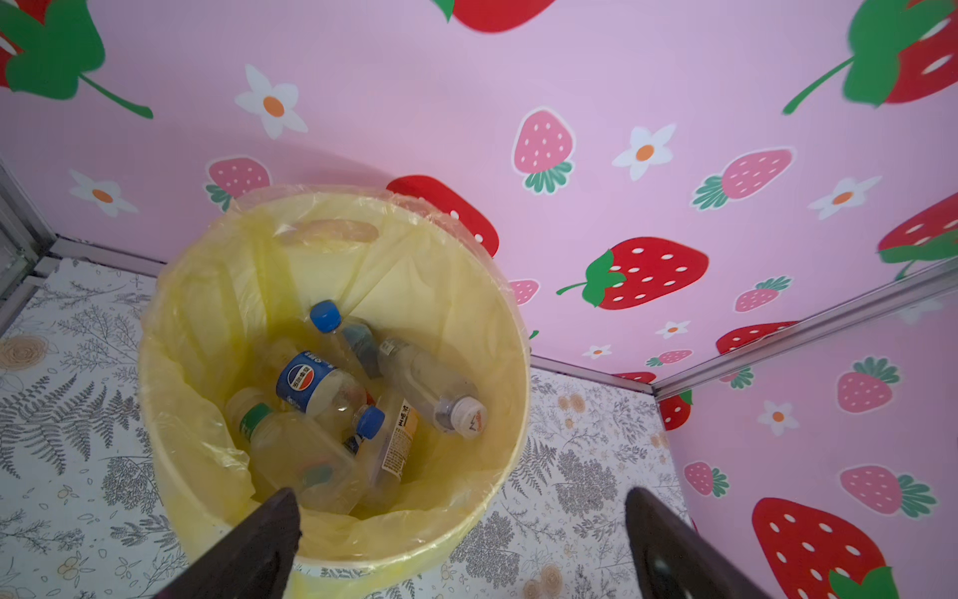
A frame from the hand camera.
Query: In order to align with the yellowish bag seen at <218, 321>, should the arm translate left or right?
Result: Easy: left.
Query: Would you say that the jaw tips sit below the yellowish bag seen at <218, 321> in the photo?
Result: Yes.
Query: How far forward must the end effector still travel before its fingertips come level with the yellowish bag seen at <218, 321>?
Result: The yellowish bag seen at <218, 321> is 0.184 meters ahead.
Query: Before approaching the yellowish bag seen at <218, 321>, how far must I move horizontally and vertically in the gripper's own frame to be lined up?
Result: To center the yellowish bag seen at <218, 321> on the tool axis, the gripper moves 0.199 meters left and 0.039 meters down.
